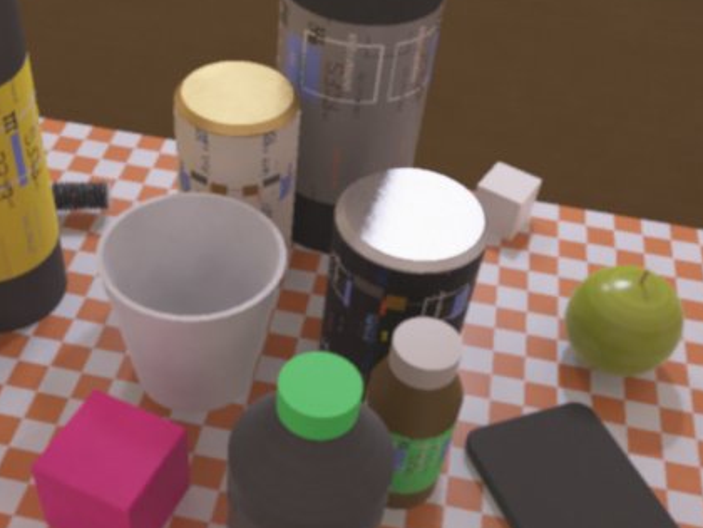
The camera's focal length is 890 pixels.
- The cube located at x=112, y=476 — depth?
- 37.1 cm
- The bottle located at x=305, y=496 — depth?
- 31.5 cm
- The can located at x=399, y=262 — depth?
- 40.5 cm
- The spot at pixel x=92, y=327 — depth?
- 49.9 cm
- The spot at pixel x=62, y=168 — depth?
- 60.1 cm
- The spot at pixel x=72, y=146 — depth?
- 62.0 cm
